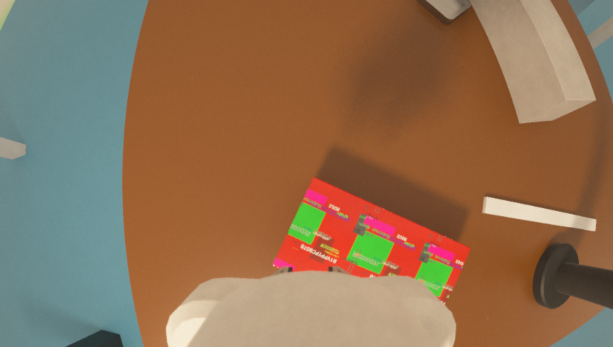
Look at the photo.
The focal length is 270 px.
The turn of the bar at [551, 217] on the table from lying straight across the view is 11 deg.
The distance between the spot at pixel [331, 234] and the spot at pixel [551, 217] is 300 mm.
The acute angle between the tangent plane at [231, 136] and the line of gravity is 90 deg.
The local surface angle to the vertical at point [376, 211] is 90 deg.
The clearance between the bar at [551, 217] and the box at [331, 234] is 53 mm.
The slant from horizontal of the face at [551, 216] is 0 deg.
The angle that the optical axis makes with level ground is 82 deg.
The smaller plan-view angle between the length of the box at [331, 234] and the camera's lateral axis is 25 deg.
